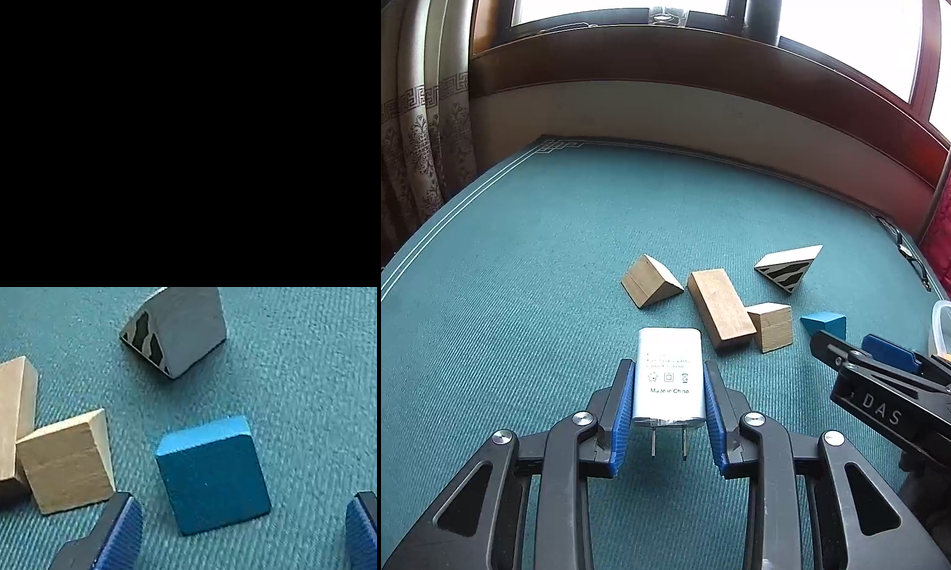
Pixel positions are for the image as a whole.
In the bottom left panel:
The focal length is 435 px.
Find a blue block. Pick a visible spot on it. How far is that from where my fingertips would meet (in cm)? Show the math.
Where the fingertips would meet: pixel (250, 505), depth ≈ 12.9 cm
Blue block: pixel (214, 473), depth ≈ 12.7 cm
Forward = object depth − fingertip depth = 12.7 − 12.9 = -0.2 cm
Right of the fingertips ≈ -1.1 cm
Down from the fingertips ≈ -1.1 cm
Straight-line distance = √(forward² + right² + down²) = √((-0.2)² + (-1.1)² + (-1.1)²) = 1.6 cm
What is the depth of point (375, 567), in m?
0.091
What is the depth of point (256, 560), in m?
0.123
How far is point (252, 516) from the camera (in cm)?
13.0
